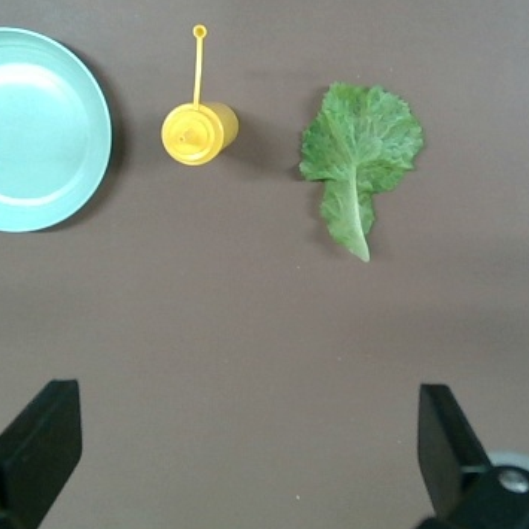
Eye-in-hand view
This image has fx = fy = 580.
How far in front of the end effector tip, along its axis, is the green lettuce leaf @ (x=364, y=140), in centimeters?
about 41.2cm
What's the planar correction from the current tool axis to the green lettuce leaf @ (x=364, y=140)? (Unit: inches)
right: 3.3in, up: 2.3in
